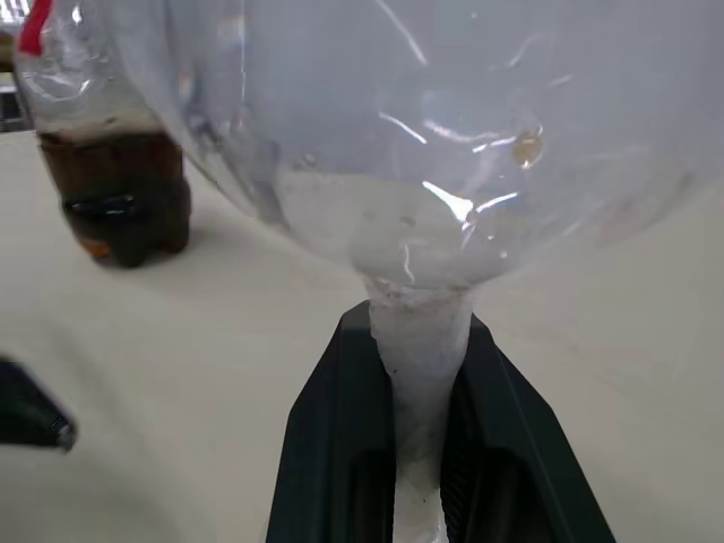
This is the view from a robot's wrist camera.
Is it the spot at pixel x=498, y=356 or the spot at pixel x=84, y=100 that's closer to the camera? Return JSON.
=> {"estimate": "spot at pixel x=498, y=356"}
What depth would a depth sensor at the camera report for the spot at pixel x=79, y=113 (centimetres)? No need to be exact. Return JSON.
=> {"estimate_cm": 21}
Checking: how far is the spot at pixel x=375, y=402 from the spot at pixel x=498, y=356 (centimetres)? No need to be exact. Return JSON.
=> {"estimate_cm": 2}
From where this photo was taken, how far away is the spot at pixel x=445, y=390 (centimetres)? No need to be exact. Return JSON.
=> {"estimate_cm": 7}
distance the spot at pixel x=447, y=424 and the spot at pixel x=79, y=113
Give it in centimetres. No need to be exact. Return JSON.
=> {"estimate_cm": 23}
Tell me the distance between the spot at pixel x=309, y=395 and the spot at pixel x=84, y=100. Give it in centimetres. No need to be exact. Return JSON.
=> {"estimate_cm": 21}
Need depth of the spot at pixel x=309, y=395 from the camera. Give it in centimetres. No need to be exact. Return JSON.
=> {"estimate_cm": 6}
